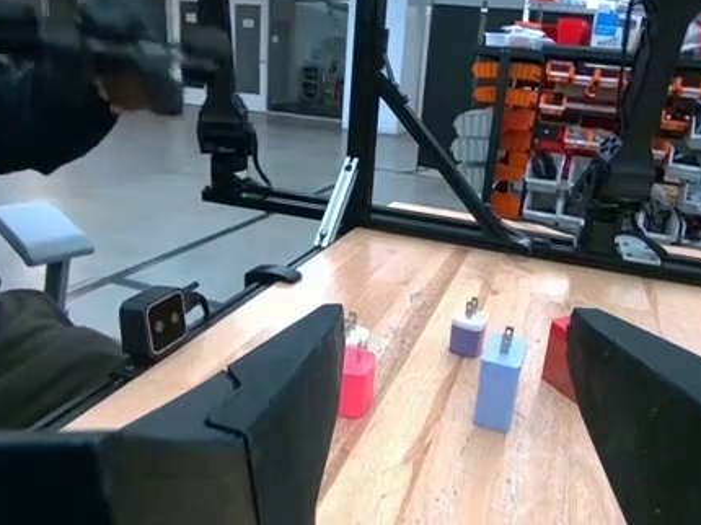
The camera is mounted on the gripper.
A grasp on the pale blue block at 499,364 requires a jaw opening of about 27 mm.
